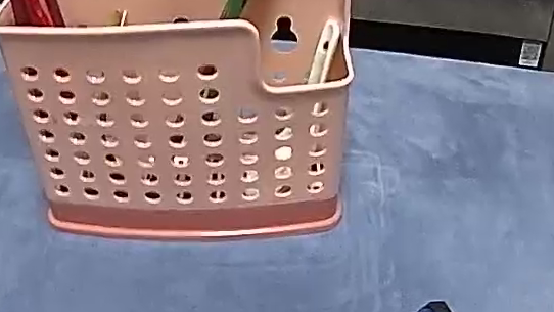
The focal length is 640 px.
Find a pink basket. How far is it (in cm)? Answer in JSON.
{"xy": [164, 124], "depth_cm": 33.4}
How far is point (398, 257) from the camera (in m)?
0.363
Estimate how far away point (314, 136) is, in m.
0.340
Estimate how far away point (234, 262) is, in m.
0.370
